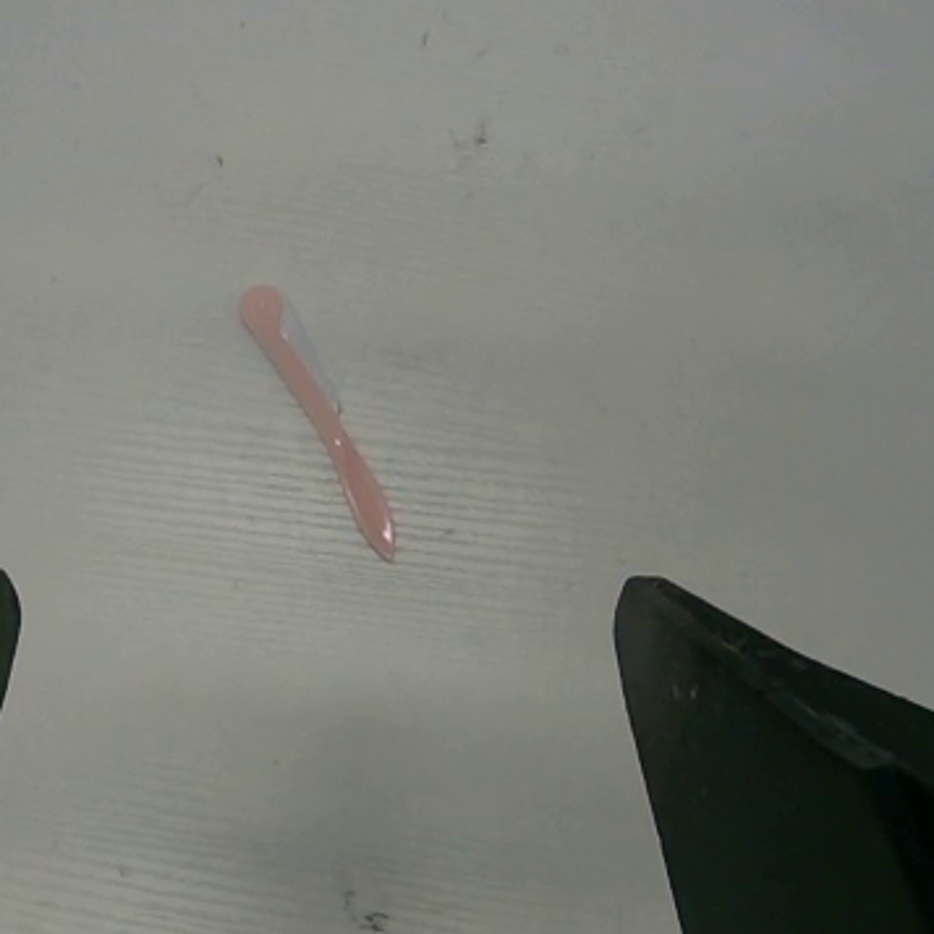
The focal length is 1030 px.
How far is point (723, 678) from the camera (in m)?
0.108
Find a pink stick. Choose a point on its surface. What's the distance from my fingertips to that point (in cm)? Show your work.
Where the fingertips would meet: at (315, 593), depth: about 14.9 cm
Pink stick: at (320, 422), depth: about 35.5 cm
Ahead = object depth - fingertip depth = 35.5 - 14.9 = 20.6 cm
Right of the fingertips: about -0.6 cm
Down from the fingertips: about -3.6 cm
Distance = sqrt(ahead^2 + right^2 + down^2) = sqrt(20.6^2 + (-0.6)^2 + (-3.6)^2) = 20.9 cm
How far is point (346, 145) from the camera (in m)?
0.371
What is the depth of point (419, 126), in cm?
37.2
